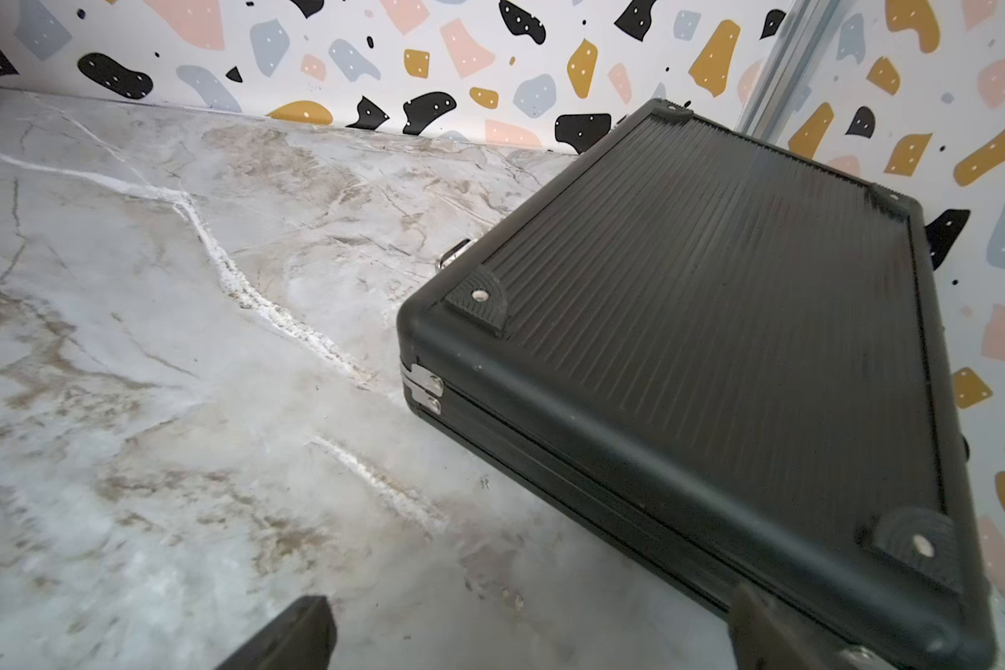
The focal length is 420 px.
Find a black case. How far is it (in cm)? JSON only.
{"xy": [676, 345], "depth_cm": 15.9}
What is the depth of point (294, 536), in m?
0.156
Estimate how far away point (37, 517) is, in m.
0.145
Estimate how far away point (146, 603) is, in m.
0.137
